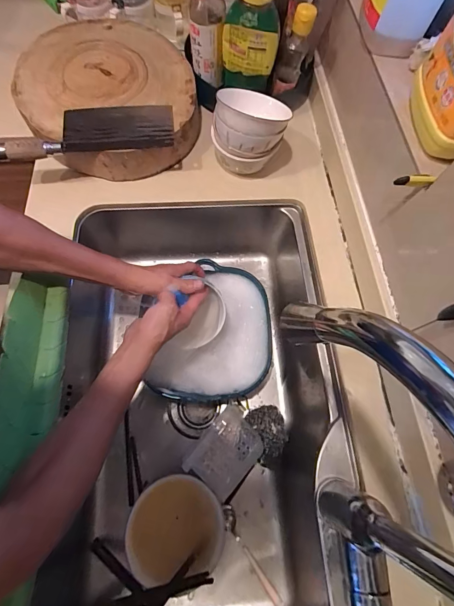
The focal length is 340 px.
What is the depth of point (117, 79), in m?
0.62
